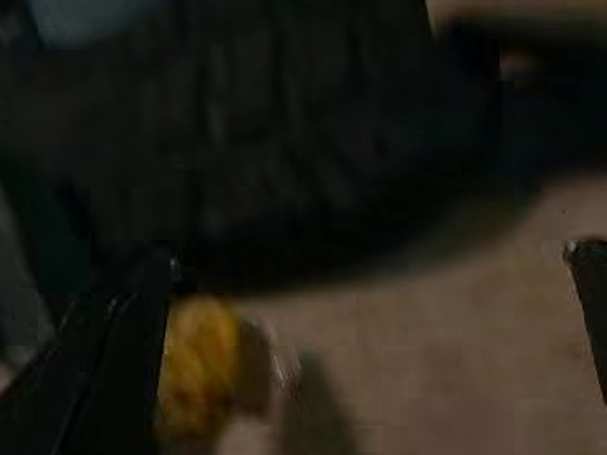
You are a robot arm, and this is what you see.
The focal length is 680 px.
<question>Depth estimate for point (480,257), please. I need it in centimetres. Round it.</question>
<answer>about 15 centimetres</answer>
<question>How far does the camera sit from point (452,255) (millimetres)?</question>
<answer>about 147 millimetres</answer>
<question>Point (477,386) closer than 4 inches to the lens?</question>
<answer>no</answer>
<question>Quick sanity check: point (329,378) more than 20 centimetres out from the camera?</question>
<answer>no</answer>
